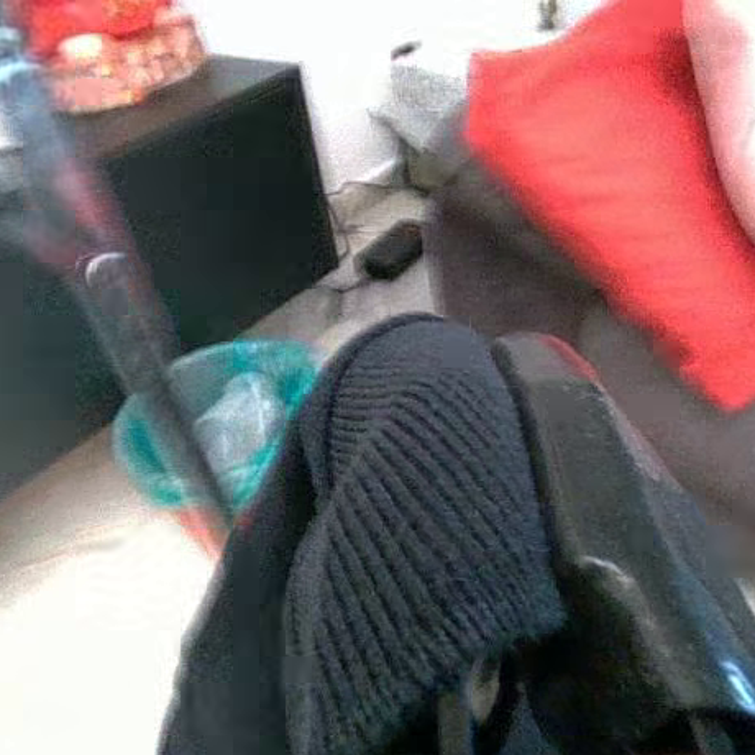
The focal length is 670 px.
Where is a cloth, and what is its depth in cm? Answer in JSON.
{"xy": [429, 526], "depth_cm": 5.6}
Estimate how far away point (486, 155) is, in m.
0.566
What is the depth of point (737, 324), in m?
0.542
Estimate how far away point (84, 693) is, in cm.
83.6
